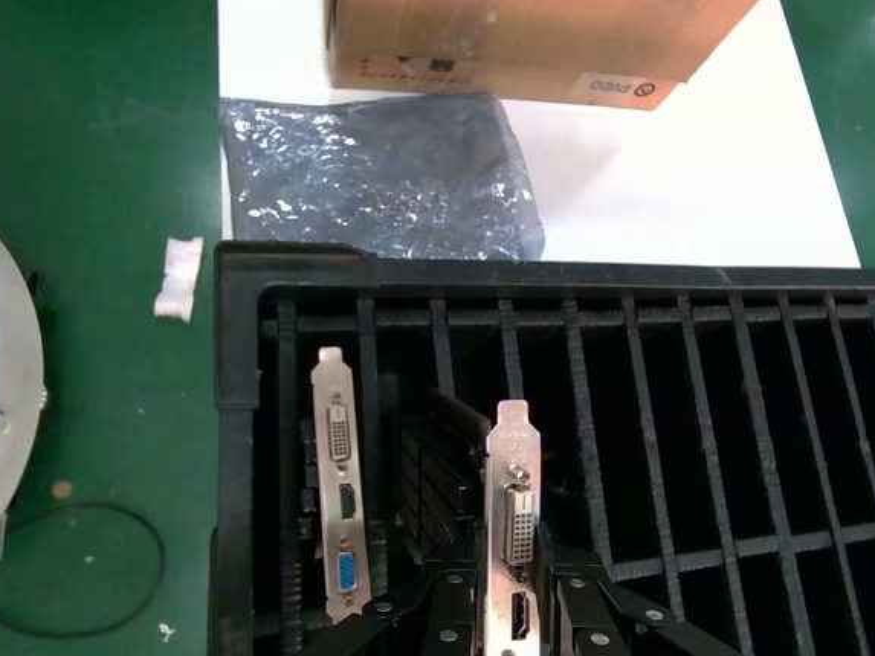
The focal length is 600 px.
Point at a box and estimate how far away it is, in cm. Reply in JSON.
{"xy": [616, 25], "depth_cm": 45.2}
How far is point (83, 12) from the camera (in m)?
1.134
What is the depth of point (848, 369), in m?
0.391
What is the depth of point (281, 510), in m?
0.266
